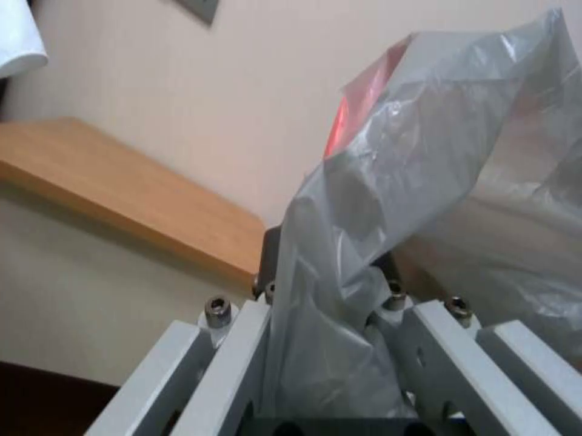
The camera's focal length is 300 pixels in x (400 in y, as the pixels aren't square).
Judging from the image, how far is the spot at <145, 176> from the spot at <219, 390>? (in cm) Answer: 44.1 centimeters.
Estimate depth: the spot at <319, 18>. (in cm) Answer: 65.7 centimeters.
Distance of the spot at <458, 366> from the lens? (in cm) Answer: 7.1 centimeters.
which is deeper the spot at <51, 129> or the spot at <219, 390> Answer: The spot at <51, 129>.
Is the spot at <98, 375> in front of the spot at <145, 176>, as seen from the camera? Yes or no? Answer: Yes.
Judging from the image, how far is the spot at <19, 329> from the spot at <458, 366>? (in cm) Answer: 38.1 centimeters.
